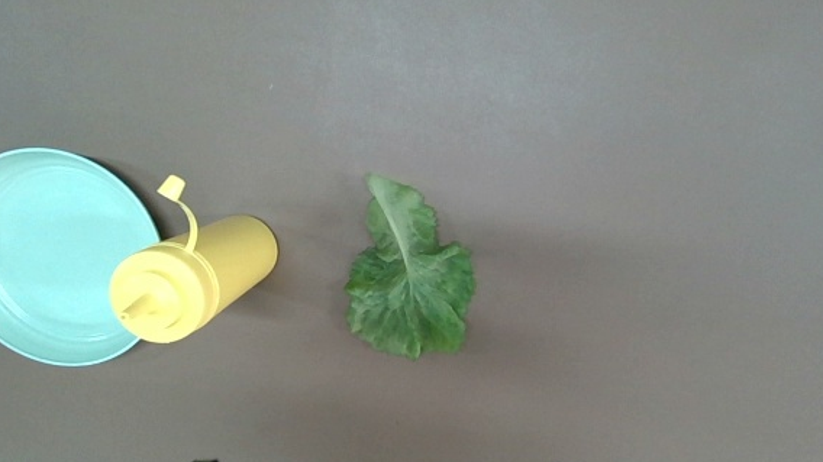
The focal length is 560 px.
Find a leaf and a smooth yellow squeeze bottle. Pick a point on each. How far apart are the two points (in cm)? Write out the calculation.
Leaf: pixel (410, 287), depth ≈ 50.0 cm
Smooth yellow squeeze bottle: pixel (178, 283), depth ≈ 35.2 cm
Gap across the image ≈ 14.2 cm
Depth gap = 50.0 − 35.2 = 14.8 cm
Straight-line distance = √(gap across the image² + depth gap²) = √(14.2² + 14.8²) = 20.5 cm
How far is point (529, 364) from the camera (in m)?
0.532
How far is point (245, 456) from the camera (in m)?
0.564
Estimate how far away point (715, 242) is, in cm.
49.9
